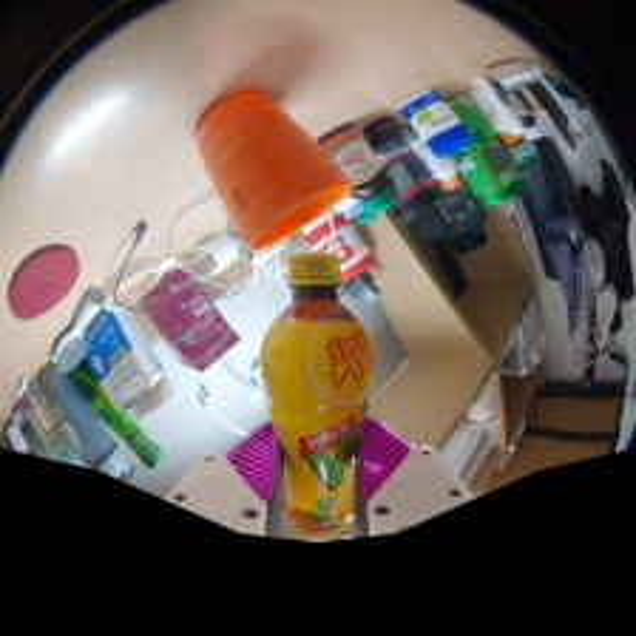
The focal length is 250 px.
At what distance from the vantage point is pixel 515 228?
0.502 m

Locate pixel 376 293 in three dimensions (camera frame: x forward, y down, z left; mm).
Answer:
(481, -45, -112)

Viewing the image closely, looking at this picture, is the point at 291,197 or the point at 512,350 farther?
the point at 512,350

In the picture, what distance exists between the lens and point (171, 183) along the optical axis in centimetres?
15.5

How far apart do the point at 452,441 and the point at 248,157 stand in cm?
42.3

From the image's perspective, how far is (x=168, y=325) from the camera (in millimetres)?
331

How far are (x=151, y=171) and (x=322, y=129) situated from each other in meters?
0.184

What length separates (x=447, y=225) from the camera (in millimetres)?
481

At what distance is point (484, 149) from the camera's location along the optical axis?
0.214m

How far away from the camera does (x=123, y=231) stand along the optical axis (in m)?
0.158

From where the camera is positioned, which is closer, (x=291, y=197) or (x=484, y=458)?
(x=291, y=197)

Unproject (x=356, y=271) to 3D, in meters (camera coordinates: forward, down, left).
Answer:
(0.456, -0.085, -0.069)

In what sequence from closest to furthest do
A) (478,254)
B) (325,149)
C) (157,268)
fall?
1. (325,149)
2. (157,268)
3. (478,254)

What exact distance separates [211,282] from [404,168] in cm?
37.9

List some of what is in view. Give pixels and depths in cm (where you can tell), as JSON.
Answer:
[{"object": "small dark red disc", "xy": [44, 279]}, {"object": "orange cup", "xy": [271, 151], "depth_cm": 9.9}, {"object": "bottle", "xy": [319, 398], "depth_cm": 9.6}]

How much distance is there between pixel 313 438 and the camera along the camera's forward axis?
100 mm

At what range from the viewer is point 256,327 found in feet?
1.898

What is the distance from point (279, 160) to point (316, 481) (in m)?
0.158
